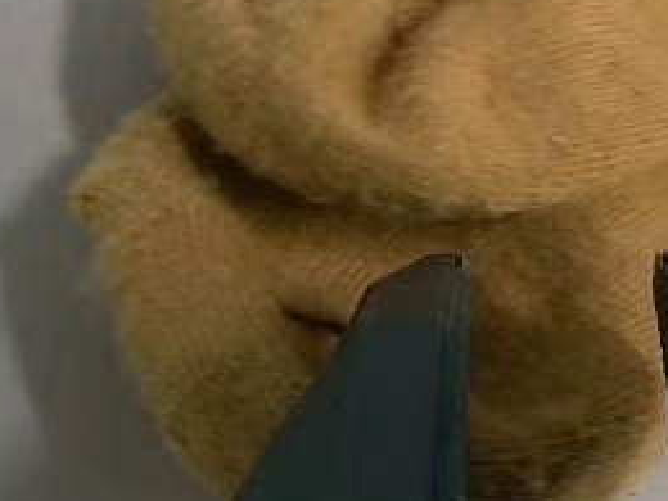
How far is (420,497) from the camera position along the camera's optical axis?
6.4cm

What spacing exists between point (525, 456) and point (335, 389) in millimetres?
36

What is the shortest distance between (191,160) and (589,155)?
0.146ft

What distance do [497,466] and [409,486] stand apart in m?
0.04

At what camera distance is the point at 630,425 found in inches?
4.11

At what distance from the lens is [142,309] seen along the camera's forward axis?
100 mm

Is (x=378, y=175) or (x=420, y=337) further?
(x=378, y=175)

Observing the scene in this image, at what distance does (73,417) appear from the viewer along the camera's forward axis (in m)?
0.11

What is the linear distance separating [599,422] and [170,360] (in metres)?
0.04

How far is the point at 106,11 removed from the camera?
13.0 centimetres

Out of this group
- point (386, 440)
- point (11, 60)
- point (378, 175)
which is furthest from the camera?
point (11, 60)

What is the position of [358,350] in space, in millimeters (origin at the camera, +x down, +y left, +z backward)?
(8, -2, -77)

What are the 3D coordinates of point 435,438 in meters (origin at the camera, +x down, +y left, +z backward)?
(0.013, -0.007, -0.068)

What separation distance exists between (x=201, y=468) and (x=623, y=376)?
0.147ft

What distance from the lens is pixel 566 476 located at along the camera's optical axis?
0.335 ft

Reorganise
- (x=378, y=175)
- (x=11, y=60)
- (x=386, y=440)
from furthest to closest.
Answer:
(x=11, y=60), (x=378, y=175), (x=386, y=440)

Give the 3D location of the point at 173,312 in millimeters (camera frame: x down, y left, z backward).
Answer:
(6, 15, -100)

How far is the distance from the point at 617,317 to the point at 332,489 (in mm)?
55

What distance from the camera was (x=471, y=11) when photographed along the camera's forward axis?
0.389 feet

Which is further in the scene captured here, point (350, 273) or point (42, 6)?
point (42, 6)

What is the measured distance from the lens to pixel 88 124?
0.12 meters

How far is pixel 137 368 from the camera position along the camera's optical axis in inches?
3.91
